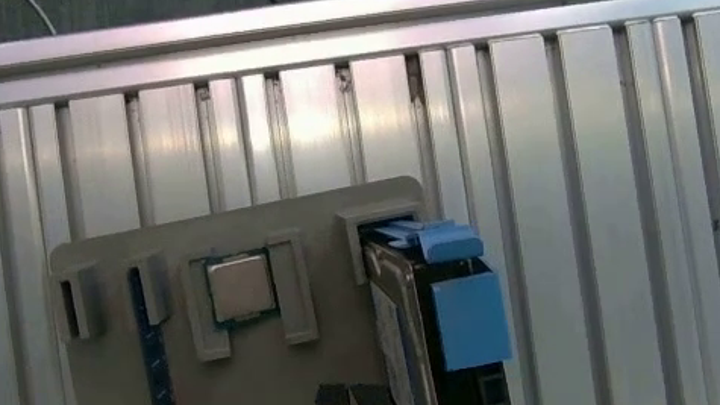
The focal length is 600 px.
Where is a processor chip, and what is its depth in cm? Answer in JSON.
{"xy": [235, 288], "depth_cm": 31.5}
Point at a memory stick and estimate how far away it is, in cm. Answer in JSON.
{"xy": [152, 342], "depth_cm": 31.0}
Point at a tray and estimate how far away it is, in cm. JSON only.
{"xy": [134, 252], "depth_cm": 32.5}
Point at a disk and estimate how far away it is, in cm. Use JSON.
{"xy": [443, 319], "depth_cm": 17.5}
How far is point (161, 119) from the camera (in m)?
0.337
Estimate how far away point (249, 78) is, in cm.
33.8
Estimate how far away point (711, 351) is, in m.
0.335
